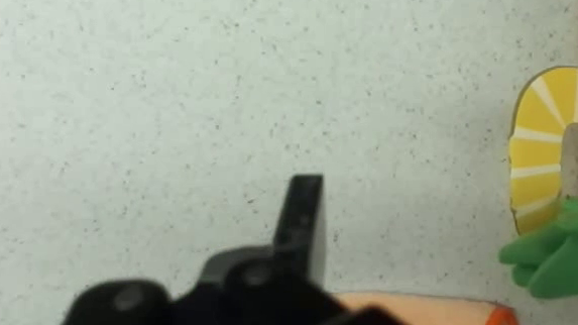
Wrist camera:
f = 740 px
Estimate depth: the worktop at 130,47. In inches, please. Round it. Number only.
15
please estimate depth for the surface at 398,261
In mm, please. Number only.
404
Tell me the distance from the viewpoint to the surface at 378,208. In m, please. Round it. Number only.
0.40
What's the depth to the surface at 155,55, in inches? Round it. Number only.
15
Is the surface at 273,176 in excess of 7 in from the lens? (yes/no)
Yes
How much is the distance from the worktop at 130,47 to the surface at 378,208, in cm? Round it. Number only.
15
